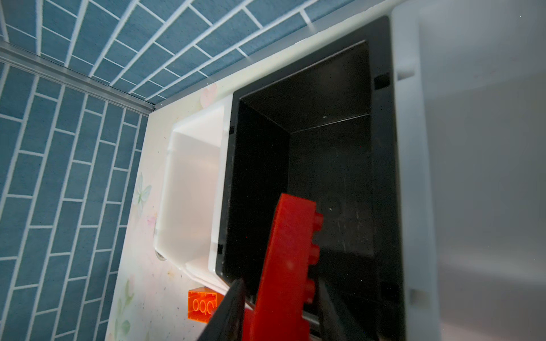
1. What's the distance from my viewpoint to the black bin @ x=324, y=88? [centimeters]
Around 14.3 centimetres
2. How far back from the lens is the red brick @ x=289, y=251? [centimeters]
Around 8.0 centimetres
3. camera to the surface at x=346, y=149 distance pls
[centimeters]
Around 17.5 centimetres
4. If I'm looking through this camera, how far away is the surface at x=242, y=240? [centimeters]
Around 15.4 centimetres
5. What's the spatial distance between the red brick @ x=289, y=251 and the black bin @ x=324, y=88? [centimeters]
Around 11.5 centimetres
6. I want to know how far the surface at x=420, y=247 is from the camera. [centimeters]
Around 7.5 centimetres
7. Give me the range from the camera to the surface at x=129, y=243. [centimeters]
Around 48.8 centimetres
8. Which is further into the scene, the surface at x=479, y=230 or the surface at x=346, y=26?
The surface at x=346, y=26
